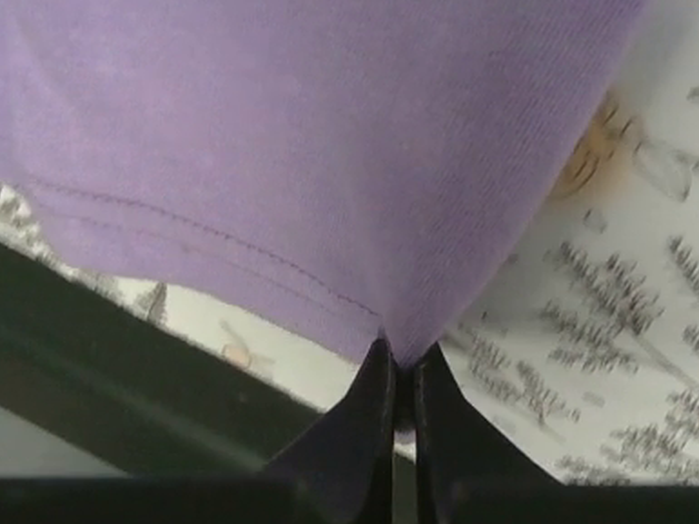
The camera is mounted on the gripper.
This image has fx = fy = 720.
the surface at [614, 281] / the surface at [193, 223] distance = 8.4 cm
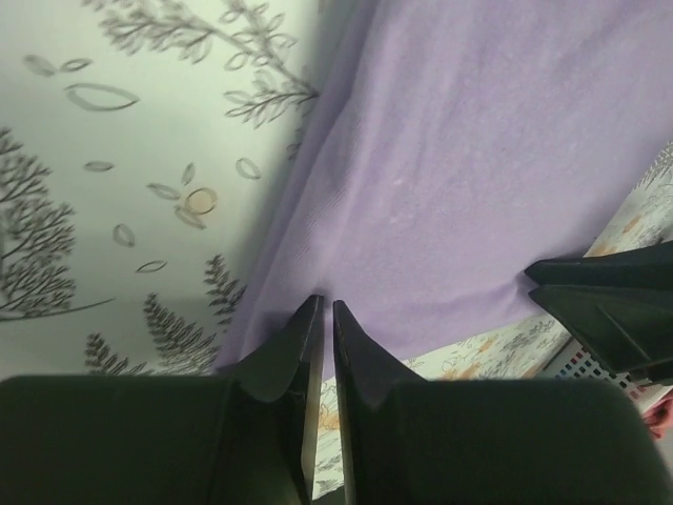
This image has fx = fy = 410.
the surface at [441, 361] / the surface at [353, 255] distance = 17.4 cm
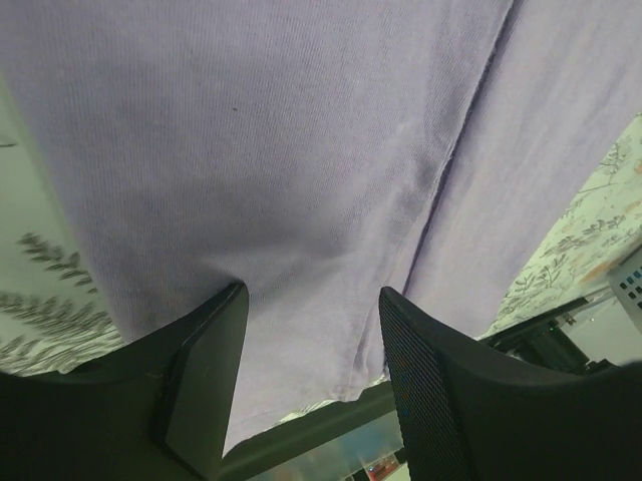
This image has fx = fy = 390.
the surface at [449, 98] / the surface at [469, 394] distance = 10.2 cm
